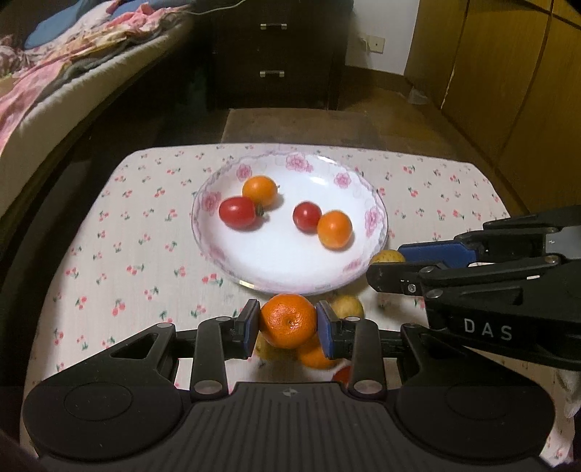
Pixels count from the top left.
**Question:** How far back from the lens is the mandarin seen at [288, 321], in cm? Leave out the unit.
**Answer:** 13.9

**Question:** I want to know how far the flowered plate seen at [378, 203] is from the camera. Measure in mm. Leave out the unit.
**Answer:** 261

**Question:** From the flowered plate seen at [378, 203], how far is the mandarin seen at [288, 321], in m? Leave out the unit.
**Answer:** 0.173

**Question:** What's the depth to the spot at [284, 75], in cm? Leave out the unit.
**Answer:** 89.6

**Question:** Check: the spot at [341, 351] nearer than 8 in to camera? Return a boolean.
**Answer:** true

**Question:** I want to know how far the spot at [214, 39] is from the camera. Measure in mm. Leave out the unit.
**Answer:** 747

